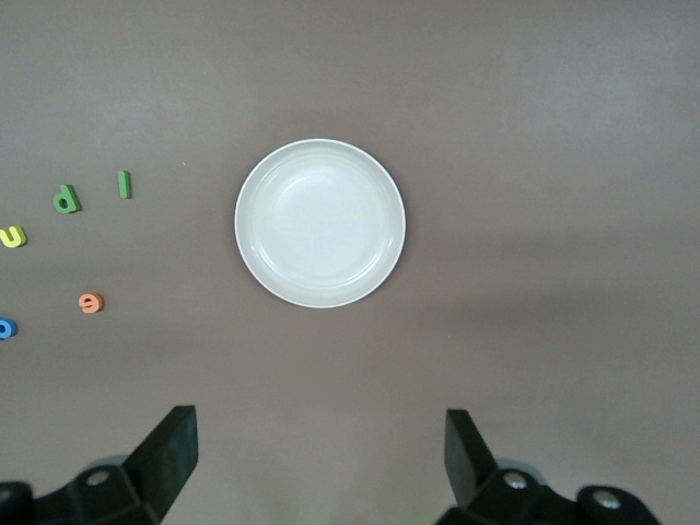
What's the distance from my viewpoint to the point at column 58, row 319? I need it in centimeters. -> 54.7 centimeters
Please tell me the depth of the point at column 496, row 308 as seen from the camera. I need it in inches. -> 21.3 inches
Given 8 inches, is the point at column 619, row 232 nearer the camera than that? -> nope
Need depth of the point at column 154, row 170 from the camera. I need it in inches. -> 19.7 inches
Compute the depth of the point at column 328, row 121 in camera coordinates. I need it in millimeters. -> 487 millimeters
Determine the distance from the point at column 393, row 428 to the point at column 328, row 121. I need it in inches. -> 16.2 inches
